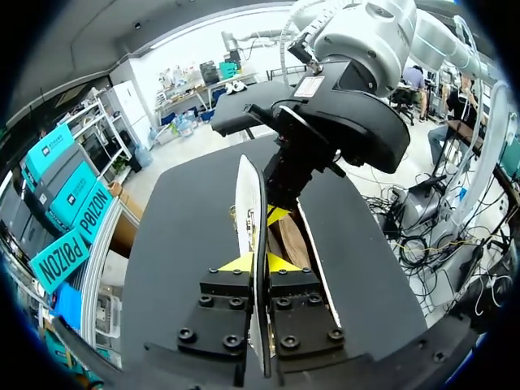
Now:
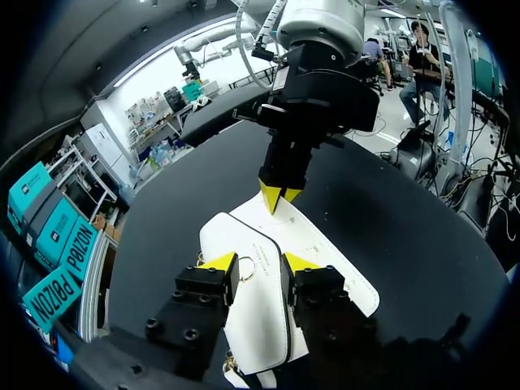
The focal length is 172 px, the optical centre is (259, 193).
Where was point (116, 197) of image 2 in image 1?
[131, 155]
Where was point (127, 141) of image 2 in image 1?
[153, 103]
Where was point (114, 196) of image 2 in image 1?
[129, 154]
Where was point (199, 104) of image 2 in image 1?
[234, 89]
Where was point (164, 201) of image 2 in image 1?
[191, 198]
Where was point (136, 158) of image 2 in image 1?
[158, 121]
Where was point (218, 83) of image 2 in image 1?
[256, 67]
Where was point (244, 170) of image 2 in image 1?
hidden
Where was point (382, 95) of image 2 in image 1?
[412, 125]
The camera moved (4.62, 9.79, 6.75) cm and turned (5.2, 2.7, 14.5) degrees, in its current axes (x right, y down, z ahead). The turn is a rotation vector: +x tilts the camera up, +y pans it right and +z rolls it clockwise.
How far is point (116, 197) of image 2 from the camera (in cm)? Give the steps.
In image 1: (131, 155)
Lens distortion: too large to triangulate
Depth ≈ 258.4 cm
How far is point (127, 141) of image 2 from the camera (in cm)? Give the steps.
In image 1: (153, 103)
Lens distortion: too large to triangulate
Depth ≈ 343.5 cm
